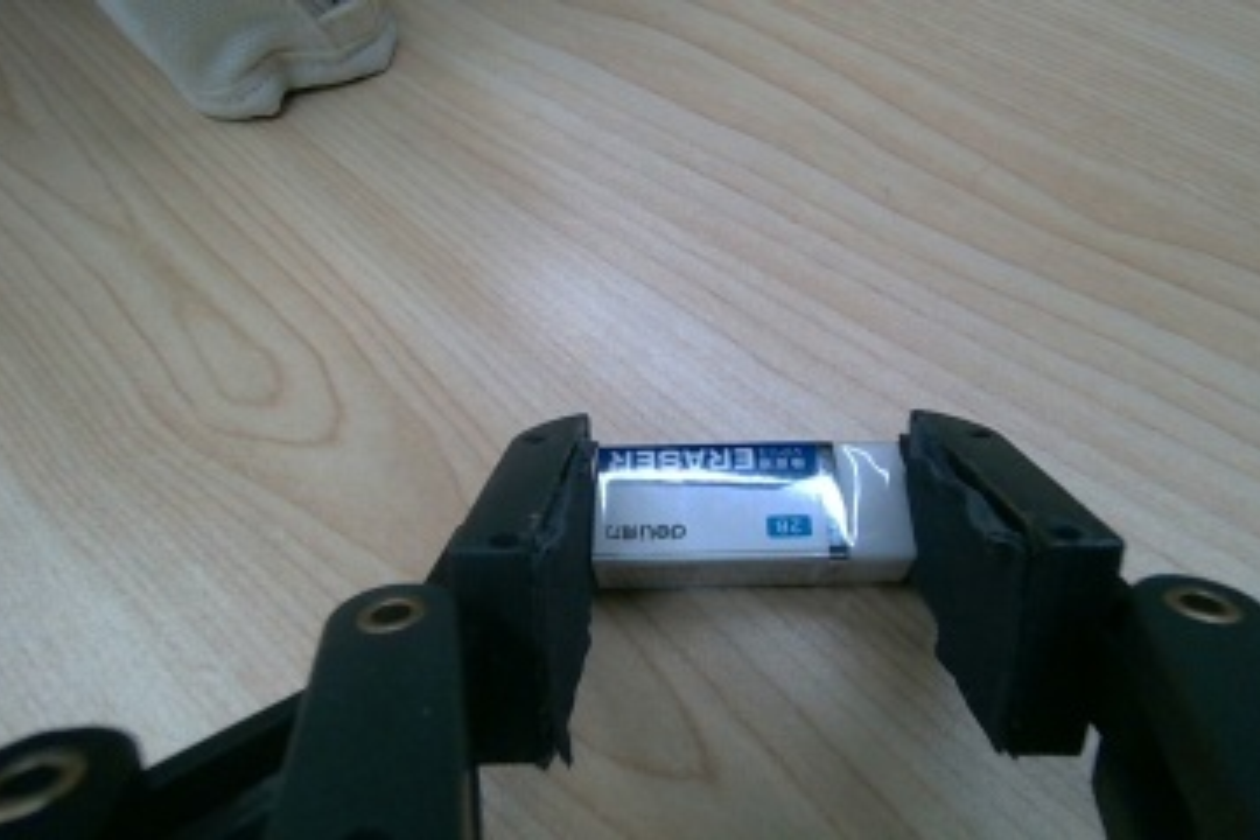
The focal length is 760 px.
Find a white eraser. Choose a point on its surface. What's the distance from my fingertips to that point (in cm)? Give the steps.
Where the fingertips would meet: pixel (748, 464), depth ≈ 11.2 cm
White eraser: pixel (754, 512), depth ≈ 9.0 cm
Forward = object depth - fingertip depth = 9.0 - 11.2 = -2.2 cm
Right of the fingertips ≈ -0.1 cm
Down from the fingertips ≈ 0.4 cm
Total distance = sqrt(forward^2 + right^2 + down^2) = sqrt((-2.2)^2 + (-0.1)^2 + 0.4^2) = 2.2 cm
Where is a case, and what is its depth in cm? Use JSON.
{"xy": [253, 54], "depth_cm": 14.9}
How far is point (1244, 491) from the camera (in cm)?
11.6
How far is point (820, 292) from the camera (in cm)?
13.6
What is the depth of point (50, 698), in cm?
10.0
